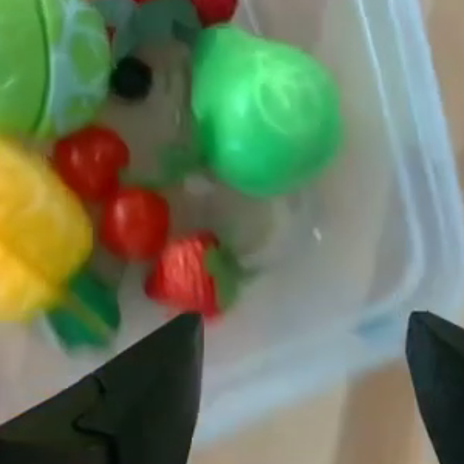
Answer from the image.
Going to the round red toy fruit at pixel <136, 208> after the tupperware, would the gripper head right or left?
left
As a shutter curtain closes across the frame starting from the right, which is hidden last, the round red toy fruit at pixel <136, 208> or the tupperware?
the round red toy fruit
